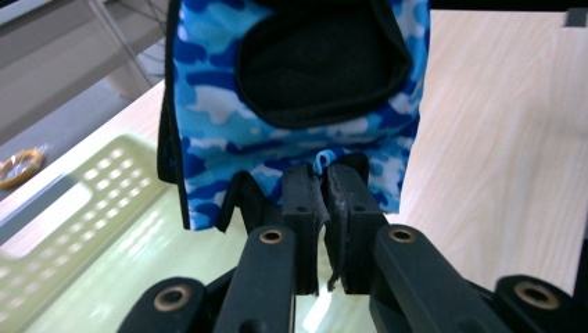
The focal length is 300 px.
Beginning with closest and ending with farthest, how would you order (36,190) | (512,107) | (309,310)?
(309,310) → (512,107) → (36,190)

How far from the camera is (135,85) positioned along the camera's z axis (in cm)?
187.7

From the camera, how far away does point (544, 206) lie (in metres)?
0.241

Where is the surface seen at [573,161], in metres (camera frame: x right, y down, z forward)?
(0.244, -0.004, 0.261)

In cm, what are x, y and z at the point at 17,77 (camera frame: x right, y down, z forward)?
(-156.4, -50.7, 169.0)

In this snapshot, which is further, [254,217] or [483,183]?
[483,183]

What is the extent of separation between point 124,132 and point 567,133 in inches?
16.90

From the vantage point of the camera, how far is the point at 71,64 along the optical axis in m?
1.845

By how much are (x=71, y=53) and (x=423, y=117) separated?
2223 millimetres

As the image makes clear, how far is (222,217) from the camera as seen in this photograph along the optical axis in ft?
0.347

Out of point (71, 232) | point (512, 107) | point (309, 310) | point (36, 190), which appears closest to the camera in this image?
point (309, 310)

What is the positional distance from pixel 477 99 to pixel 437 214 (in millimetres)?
167

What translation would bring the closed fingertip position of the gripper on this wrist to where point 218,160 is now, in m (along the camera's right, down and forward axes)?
(-0.038, -0.010, 0.001)

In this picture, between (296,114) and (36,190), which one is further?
(36,190)

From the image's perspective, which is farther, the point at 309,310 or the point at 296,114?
the point at 309,310

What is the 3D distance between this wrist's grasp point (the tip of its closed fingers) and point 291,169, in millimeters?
17

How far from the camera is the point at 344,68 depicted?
0.322 feet

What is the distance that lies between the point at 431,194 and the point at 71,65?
7.450 ft

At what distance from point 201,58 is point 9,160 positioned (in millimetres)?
2035

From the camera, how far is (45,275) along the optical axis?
281mm

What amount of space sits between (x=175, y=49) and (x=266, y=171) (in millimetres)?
51

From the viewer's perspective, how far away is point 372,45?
0.098 m

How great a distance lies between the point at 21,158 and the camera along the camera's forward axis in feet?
5.083

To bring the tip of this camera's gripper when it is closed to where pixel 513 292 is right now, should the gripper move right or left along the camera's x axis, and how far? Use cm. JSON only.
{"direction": "right", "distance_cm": 3.0}

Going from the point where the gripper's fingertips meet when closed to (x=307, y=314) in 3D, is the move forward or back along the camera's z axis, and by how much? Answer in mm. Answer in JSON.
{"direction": "forward", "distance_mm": 112}

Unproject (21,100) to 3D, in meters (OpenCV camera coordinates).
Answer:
(-1.568, -0.381, 1.719)

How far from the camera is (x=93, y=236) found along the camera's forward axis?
30.6 cm
